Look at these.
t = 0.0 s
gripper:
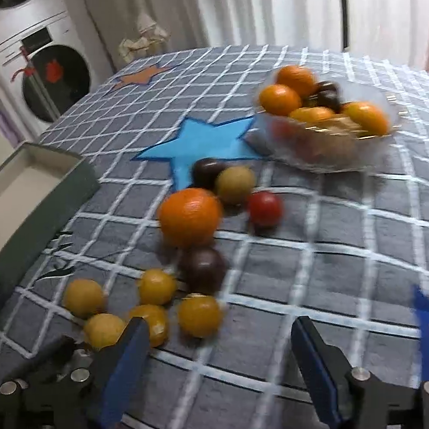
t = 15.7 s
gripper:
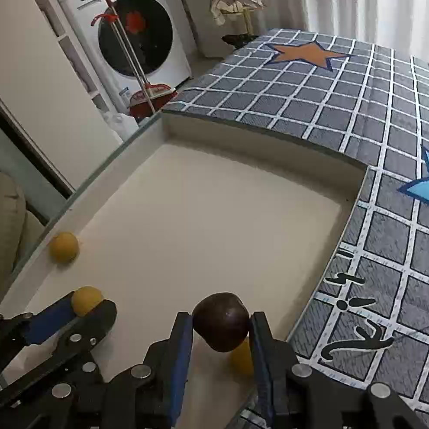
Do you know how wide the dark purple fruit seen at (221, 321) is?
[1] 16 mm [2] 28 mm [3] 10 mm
[2]

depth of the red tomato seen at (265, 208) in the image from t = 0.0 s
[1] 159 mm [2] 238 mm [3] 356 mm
[1]

